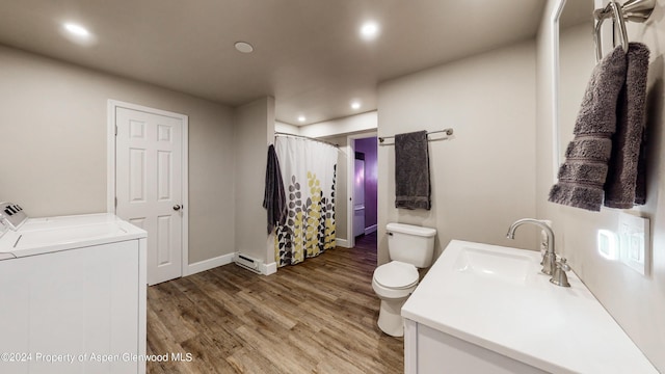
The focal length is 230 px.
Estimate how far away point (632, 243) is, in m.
0.559
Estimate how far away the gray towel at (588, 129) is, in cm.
53.0
